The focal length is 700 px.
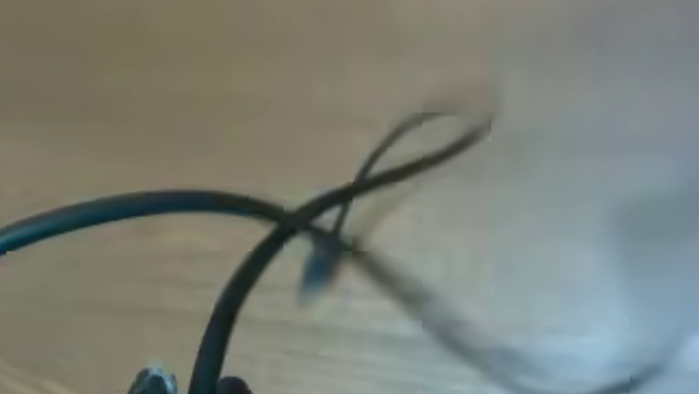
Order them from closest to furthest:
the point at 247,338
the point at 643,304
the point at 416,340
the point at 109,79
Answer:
the point at 643,304
the point at 416,340
the point at 247,338
the point at 109,79

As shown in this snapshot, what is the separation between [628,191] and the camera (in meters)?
0.366

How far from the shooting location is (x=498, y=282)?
1.218ft

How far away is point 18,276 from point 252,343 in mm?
197

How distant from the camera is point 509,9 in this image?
0.415 meters

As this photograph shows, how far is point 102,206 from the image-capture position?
0.468 meters

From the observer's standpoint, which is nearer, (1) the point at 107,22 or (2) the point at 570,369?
(2) the point at 570,369

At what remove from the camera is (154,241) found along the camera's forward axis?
447 mm

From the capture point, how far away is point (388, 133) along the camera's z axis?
1.366 feet

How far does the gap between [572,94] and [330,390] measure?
19.9cm

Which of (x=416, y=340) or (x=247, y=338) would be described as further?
(x=247, y=338)

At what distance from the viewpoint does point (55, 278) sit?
46.5 centimetres

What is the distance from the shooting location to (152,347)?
42.4cm

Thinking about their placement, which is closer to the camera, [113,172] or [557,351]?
[557,351]

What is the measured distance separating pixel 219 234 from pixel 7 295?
17.7 centimetres

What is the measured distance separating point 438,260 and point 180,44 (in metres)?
0.244

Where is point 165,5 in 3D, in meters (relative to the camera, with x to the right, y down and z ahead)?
(-0.138, -0.145, 0.510)

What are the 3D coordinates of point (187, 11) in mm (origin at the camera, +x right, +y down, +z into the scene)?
(-119, -137, 500)

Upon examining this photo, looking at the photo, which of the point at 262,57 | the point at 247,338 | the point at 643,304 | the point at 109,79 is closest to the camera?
the point at 643,304

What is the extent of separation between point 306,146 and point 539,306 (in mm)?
158

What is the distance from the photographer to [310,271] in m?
0.405

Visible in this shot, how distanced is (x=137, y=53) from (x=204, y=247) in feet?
0.564

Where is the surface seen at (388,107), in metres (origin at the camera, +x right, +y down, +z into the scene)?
(0.021, -0.053, 0.422)
